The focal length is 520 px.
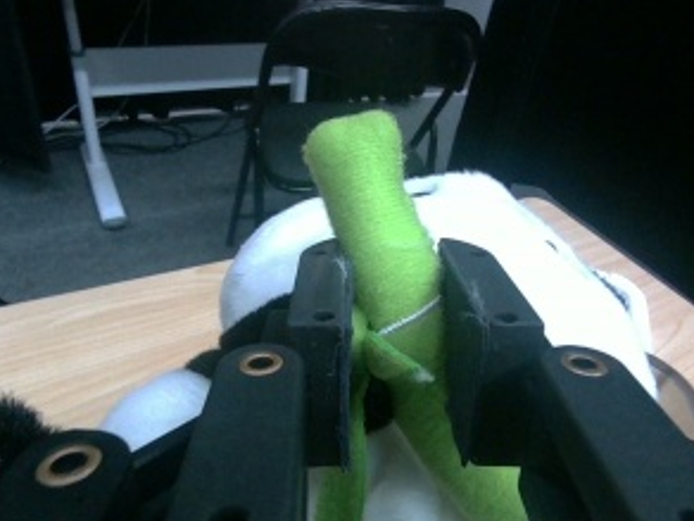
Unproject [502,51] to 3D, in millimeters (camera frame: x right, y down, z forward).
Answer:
(426, -572, 1415)

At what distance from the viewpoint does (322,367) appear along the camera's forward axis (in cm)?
7.7

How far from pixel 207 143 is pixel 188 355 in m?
1.75

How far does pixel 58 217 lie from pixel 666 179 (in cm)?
164.1

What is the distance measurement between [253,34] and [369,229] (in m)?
2.05

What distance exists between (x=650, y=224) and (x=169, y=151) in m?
1.60

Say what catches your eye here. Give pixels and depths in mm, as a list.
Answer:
- soft green felt stalk (381, 236): 97 mm

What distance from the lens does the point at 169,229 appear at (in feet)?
5.16

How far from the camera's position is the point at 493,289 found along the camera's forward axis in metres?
0.09

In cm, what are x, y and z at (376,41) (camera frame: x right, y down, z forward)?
(5.3, -39.1, 92.6)

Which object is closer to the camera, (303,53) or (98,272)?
(303,53)

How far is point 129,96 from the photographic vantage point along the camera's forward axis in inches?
79.86

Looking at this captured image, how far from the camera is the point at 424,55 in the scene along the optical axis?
0.98m

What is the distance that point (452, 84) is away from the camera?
105.1 centimetres

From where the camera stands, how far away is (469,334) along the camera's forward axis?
0.08 m

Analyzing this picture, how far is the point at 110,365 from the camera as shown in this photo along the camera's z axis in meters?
0.40

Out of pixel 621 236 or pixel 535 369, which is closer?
pixel 535 369

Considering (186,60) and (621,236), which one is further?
(186,60)
